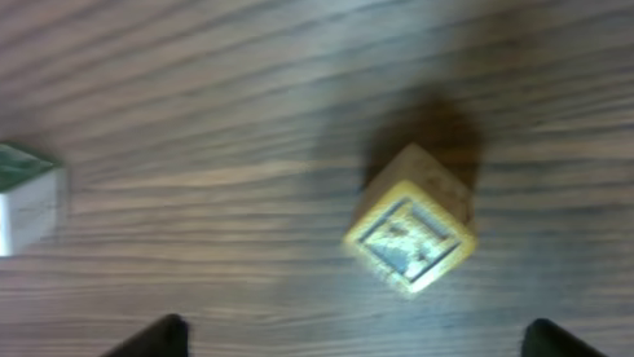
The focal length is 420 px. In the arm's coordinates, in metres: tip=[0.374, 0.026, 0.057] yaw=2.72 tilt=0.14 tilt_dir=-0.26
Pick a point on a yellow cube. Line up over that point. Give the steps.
Yellow cube: at (410, 237)
Where the gripper would land: (384, 248)
Error right in the image ≈ 0.008 m
Error up in the image ≈ 0.005 m
Image right, in the arm's axes = (cos(yaw), sin(yaw)) = (cos(2.72), sin(2.72)) = (-0.912, 0.409)
Image up, in the arm's axes = (-sin(yaw), cos(yaw)) = (-0.409, -0.912)
Move = error right × image right + error up × image up = 0.008 × (-0.912, 0.409) + 0.005 × (-0.409, -0.912) = (-0.009, -0.001) m
Goal = tip + move = (0.374, 0.026) + (-0.009, -0.001) = (0.365, 0.025) m
Distance to move = √((-0.009)² + (-0.001)²) = 0.009 m
Lined up already (within 0.02 m)? 0.009 < 0.02, so yes
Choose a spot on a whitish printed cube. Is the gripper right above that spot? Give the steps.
Whitish printed cube: at (10, 179)
Where the gripper would land: (384, 248)
Error right in the image ≈ -0.145 m
Error up in the image ≈ 0.005 m
Image right, in the arm's axes = (cos(yaw), sin(yaw)) = (cos(2.72), sin(2.72)) = (-0.912, 0.409)
Image up, in the arm's axes = (-sin(yaw), cos(yaw)) = (-0.409, -0.912)
Move = error right × image right + error up × image up = -0.145 × (-0.912, 0.409) + 0.005 × (-0.409, -0.912) = (0.130, -0.064) m
Goal = tip + move = (0.374, 0.026) + (0.130, -0.064) = (0.504, -0.038) m
Distance to move = √(0.130² + (-0.064)²) = 0.145 m
Lined up (within 0.02 m)? 0.145 ≥ 0.02, so no
